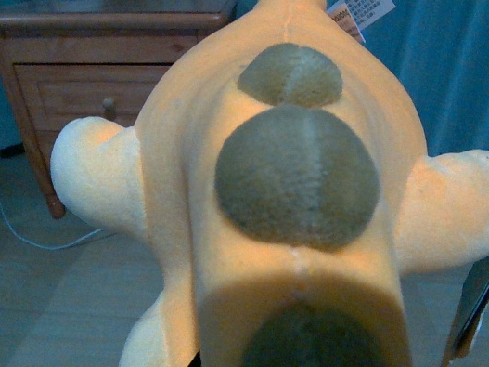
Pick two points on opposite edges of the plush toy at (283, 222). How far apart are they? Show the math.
True size ≈ 12.9 cm
Endpoints: (120, 361), (415, 111)
Size in pixels = √((415 - 120)² + (361 - 111)²) = 387 px
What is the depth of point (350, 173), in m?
0.057
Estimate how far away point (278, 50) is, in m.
0.069
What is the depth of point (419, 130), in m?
0.129
